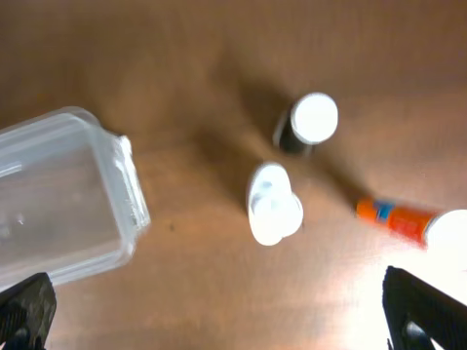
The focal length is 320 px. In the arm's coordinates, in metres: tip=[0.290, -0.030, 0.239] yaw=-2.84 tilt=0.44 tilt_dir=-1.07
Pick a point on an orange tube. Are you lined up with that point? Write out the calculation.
Orange tube: pixel (428, 226)
Spot straight below the gripper: (228, 207)
Gap right in the picture ~ 0.132 m
Gap up in the picture ~ 0.002 m
Picture right, in the arm's axes = (cos(yaw), sin(yaw)) = (cos(-2.84), sin(-2.84)) = (-0.955, -0.297)
Picture up, in the arm's axes = (-sin(yaw), cos(yaw)) = (0.297, -0.955)
Move = gap right * picture right + gap up * picture up = 0.132 * (-0.955, -0.297) + 0.002 * (0.297, -0.955) = (-0.125, -0.041) m
New position = tip + move = (0.290, -0.030) + (-0.125, -0.041) = (0.165, -0.071) m
Distance to move = sqrt((-0.125)**2 + (-0.041)**2) = 0.132 m
Lined up (within 0.02 m)? 0.132 >= 0.02, so no
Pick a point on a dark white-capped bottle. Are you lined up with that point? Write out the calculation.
Dark white-capped bottle: pixel (306, 121)
Spot straight below the gripper: (228, 207)
Gap right in the picture ~ 0.058 m
Gap up in the picture ~ 0.073 m
Picture right, in the arm's axes = (cos(yaw), sin(yaw)) = (cos(-2.84), sin(-2.84)) = (-0.955, -0.297)
Picture up, in the arm's axes = (-sin(yaw), cos(yaw)) = (0.297, -0.955)
Move = gap right * picture right + gap up * picture up = 0.058 * (-0.955, -0.297) + 0.073 * (0.297, -0.955) = (-0.034, -0.087) m
New position = tip + move = (0.290, -0.030) + (-0.034, -0.087) = (0.256, -0.117) m
Distance to move = sqrt((-0.034)**2 + (-0.087)**2) = 0.093 m
Lined up (within 0.02 m)? 0.093 >= 0.02, so no
